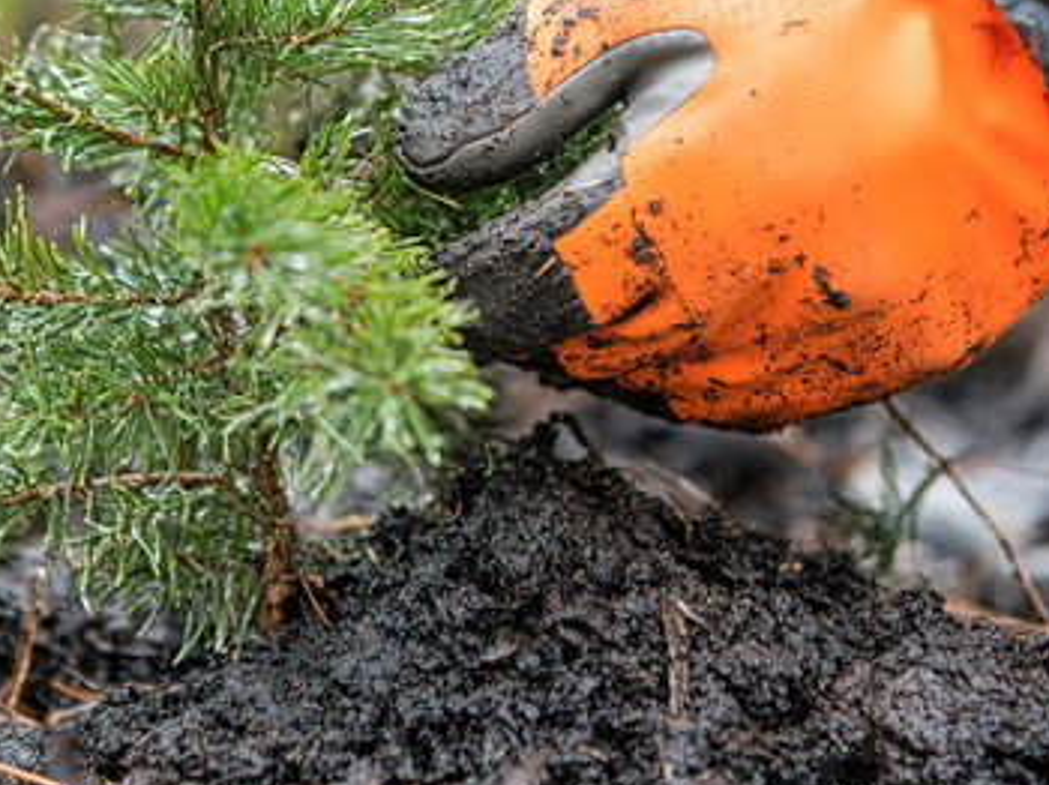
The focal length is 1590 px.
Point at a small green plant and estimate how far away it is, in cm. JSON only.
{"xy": [882, 516], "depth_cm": 44.8}
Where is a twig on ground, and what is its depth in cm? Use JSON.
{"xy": [1005, 546], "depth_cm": 42.3}
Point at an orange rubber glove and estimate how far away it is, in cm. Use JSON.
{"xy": [765, 160], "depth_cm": 36.6}
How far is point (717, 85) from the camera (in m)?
0.368
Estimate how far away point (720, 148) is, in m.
0.365
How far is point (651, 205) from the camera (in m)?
0.365
